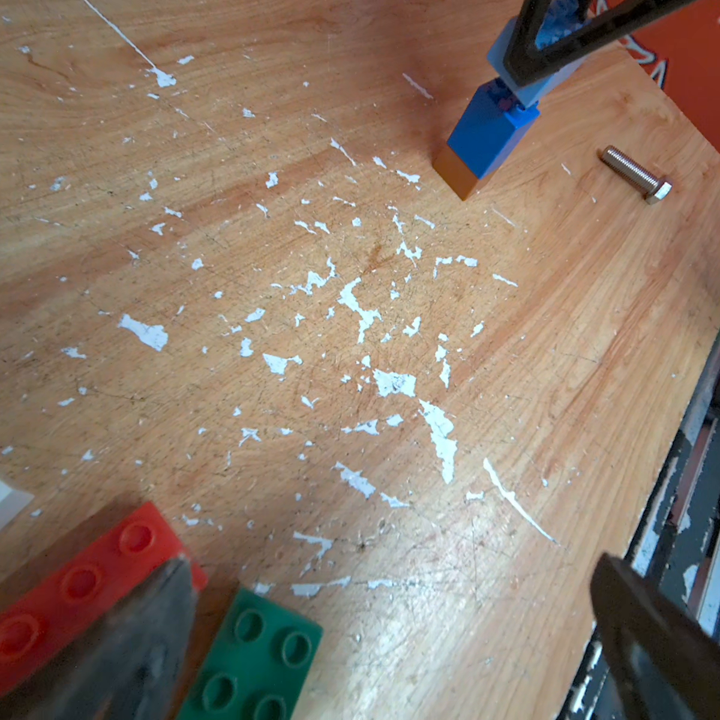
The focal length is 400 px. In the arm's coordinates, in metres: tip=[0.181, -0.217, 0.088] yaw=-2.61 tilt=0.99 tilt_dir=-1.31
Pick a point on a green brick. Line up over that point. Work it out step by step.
Green brick: at (251, 678)
Spot straight below the gripper: (315, 571)
Error right in the image ≈ -0.021 m
Error up in the image ≈ -0.028 m
Image right, in the arm's axes = (cos(yaw), sin(yaw)) = (cos(-2.61), sin(-2.61)) = (-0.862, -0.507)
Image up, in the arm's axes = (-sin(yaw), cos(yaw)) = (0.507, -0.862)
Move = error right * image right + error up * image up = -0.021 * (-0.862, -0.507) + (-0.028) * (0.507, -0.862) = (0.004, 0.035) m
Goal = tip + move = (0.181, -0.217) + (0.004, 0.035) = (0.185, -0.182) m
Distance to move = sqrt(0.004^2 + 0.035^2) = 0.035 m
Lined up before moving (within 0.02 m)? 0.035 >= 0.02, so no
